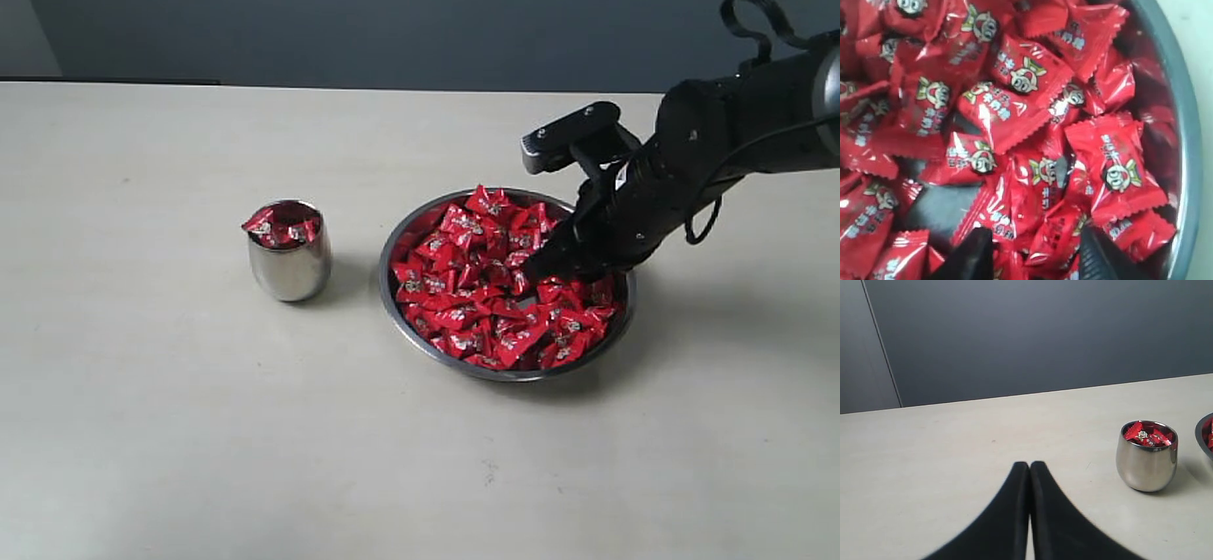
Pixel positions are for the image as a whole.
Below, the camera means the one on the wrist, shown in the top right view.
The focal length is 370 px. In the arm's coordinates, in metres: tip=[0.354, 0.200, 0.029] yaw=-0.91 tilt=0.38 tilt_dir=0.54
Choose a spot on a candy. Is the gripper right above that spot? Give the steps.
Candy: pixel (1056, 241)
Where the gripper would land: (1033, 236)
Offset right in the picture: about 0.009 m
Offset up in the picture: about -0.002 m
Picture right, in the arm's axes = (cos(yaw), sin(yaw)) = (cos(-0.91), sin(-0.91)) = (0.614, -0.790)
Picture up, in the arm's axes = (-sin(yaw), cos(yaw)) = (0.790, 0.614)
Move = offset right * picture right + offset up * picture up = 0.009 * (0.614, -0.790) + (-0.002) * (0.790, 0.614) = (0.004, -0.008) m
New position = tip + move = (0.354, 0.200) + (0.004, -0.008) = (0.358, 0.192) m
Length of the move = sqrt(0.004^2 + (-0.008)^2) = 0.009 m
Lined up (within 0.02 m)? 0.009 < 0.02, so yes
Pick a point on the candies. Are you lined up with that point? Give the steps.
Candies: pixel (1019, 81)
Where the gripper would land: (1033, 236)
Offset right in the picture: about -0.007 m
Offset up in the picture: about 0.063 m
Picture right, in the arm's axes = (cos(yaw), sin(yaw)) = (cos(-0.91), sin(-0.91)) = (0.614, -0.790)
Picture up, in the arm's axes = (-sin(yaw), cos(yaw)) = (0.790, 0.614)
Move = offset right * picture right + offset up * picture up = -0.007 * (0.614, -0.790) + 0.063 * (0.790, 0.614) = (0.045, 0.044) m
New position = tip + move = (0.354, 0.200) + (0.045, 0.044) = (0.399, 0.244) m
Length of the move = sqrt(0.045^2 + 0.044^2) = 0.063 m
Lined up (within 0.02 m)? 0.063 >= 0.02, so no
